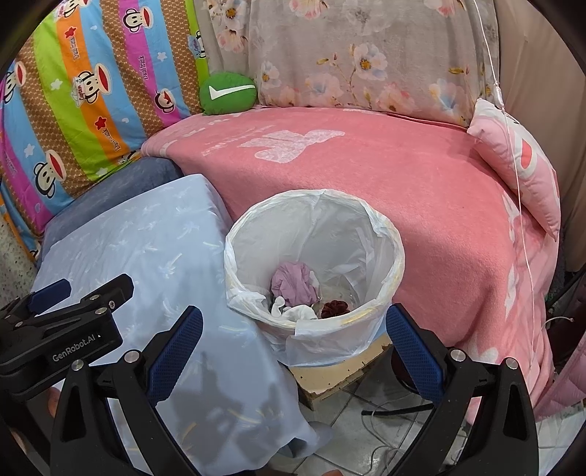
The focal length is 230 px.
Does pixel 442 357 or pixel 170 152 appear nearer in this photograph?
pixel 442 357

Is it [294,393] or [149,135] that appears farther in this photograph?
[149,135]

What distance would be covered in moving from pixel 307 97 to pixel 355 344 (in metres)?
1.123

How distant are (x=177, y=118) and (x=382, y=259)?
4.284ft

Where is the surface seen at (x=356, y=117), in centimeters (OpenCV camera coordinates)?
(23.2, -48.1, 72.9)

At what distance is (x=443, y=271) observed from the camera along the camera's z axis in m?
0.290

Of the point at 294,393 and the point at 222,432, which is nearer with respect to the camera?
the point at 222,432

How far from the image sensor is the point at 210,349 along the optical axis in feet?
0.730

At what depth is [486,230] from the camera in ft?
0.865

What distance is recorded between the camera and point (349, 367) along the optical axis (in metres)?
0.410

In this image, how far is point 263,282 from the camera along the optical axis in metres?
0.432

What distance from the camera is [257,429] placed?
0.158 m

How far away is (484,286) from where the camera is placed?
0.245 meters

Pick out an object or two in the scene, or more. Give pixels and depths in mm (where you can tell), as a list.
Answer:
- white bag-lined trash bin (315, 264)
- pale blue cloth-covered table (147, 249): 361 mm

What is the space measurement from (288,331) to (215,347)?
8.4 cm

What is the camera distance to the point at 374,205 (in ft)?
1.111

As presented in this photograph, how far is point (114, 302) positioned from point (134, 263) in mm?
290

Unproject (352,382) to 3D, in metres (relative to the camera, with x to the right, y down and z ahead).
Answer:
(0.236, 0.553, 0.781)
